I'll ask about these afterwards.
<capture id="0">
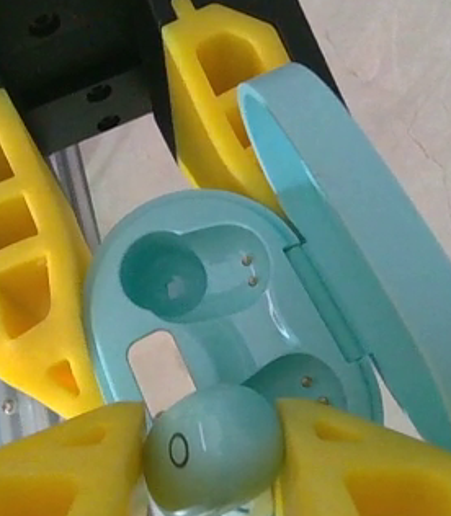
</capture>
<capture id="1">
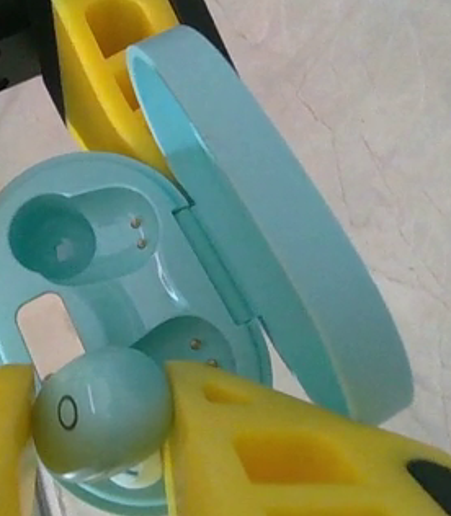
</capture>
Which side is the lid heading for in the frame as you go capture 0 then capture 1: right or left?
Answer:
Left
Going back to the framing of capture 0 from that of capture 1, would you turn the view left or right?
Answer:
Left
